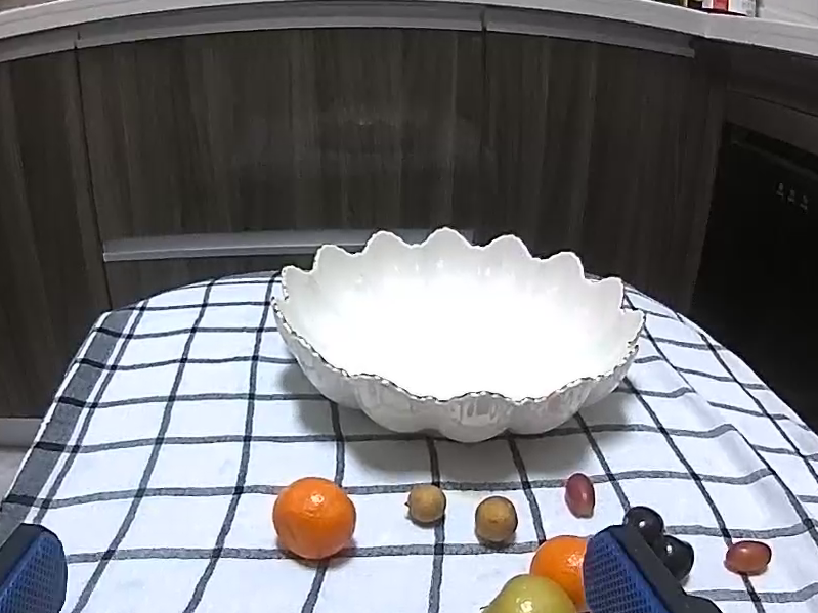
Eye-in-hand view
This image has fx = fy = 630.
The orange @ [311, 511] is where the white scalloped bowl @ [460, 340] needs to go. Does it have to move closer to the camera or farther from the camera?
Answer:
Closer
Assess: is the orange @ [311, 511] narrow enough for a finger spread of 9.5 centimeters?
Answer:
Yep
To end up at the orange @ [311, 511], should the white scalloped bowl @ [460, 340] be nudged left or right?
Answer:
Left
